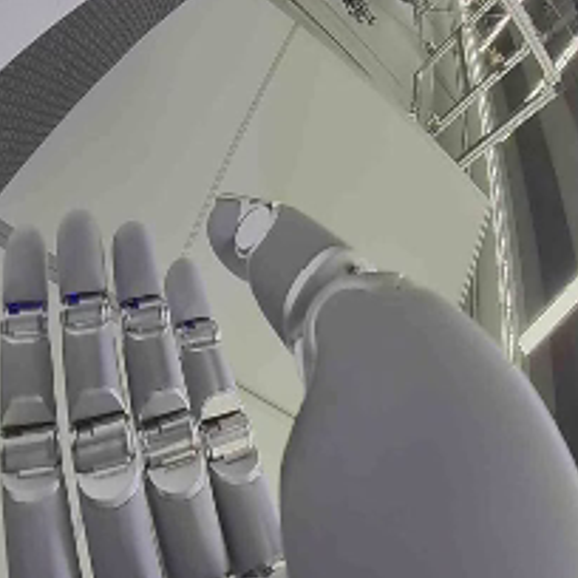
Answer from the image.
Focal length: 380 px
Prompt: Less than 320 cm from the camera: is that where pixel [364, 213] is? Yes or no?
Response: Yes.

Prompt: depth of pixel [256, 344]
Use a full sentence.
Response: Looking through the camera, pixel [256, 344] is about 105.2 cm away.

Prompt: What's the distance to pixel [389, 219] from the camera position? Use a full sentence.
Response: Seen from the camera, pixel [389, 219] lies at a depth of 133.9 cm.

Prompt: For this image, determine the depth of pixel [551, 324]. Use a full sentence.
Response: Relative to the camera, pixel [551, 324] sits at a depth of 148.3 cm.

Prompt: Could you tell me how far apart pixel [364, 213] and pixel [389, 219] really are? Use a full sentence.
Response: Going straight from pixel [364, 213] to pixel [389, 219] covers 9.7 cm.

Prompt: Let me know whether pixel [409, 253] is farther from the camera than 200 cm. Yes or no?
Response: No.

